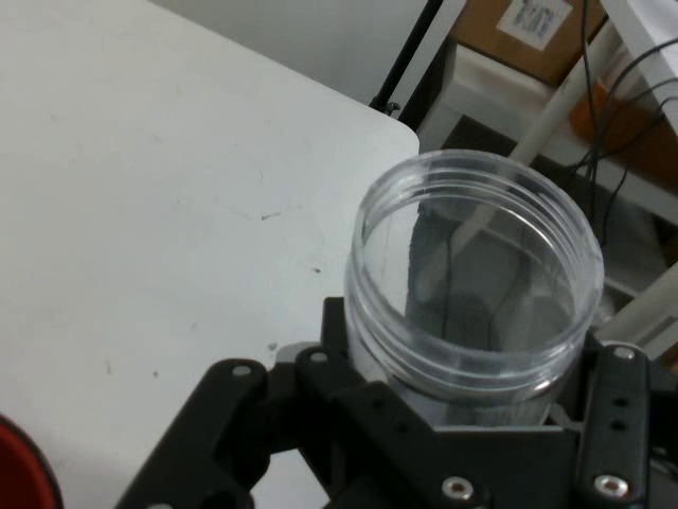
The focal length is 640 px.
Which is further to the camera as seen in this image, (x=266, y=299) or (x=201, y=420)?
(x=266, y=299)

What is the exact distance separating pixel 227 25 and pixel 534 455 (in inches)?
43.71

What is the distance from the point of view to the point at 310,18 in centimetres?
108.5

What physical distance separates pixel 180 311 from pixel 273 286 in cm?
8.4

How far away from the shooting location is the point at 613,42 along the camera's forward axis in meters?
0.95

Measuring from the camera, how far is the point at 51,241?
47.4 centimetres

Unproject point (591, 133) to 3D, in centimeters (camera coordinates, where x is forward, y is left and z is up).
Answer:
(113.0, -44.1, 21.1)

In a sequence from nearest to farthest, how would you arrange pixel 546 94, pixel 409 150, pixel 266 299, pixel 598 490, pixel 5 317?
pixel 598 490 < pixel 5 317 < pixel 266 299 < pixel 409 150 < pixel 546 94

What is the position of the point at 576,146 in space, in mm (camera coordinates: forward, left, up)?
(1145, -421, 189)

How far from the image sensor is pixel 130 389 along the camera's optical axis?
1.395ft

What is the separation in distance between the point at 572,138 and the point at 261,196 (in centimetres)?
74.5

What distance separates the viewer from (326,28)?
109.2 centimetres

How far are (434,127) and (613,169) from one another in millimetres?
327

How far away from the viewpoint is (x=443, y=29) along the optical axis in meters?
1.04

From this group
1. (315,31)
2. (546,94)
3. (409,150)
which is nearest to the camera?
(409,150)

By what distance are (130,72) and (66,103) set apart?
3.36 inches

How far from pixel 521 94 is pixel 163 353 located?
3.071ft

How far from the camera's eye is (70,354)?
424 millimetres

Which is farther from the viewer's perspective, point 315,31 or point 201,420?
point 315,31

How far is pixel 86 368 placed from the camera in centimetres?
42.2

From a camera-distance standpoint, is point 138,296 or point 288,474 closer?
point 288,474

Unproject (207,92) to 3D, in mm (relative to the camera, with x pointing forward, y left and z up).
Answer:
(663, 137, 166)

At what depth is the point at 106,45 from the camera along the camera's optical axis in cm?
64.8
